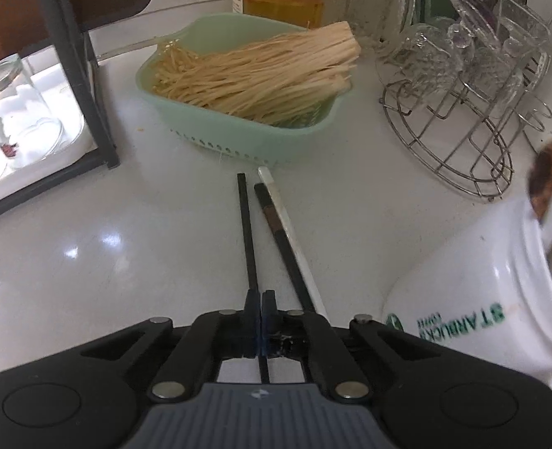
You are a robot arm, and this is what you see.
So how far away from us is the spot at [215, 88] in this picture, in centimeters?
Approximately 19.5 centimeters.
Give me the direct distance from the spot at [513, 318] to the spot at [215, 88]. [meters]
Approximately 0.211 meters.
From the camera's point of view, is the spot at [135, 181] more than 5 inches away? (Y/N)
Y.
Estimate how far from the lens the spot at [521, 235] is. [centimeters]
Approximately 9.0 centimeters.
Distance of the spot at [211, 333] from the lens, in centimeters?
Approximately 8.7 centimeters.
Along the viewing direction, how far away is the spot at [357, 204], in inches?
Approximately 8.9 inches.
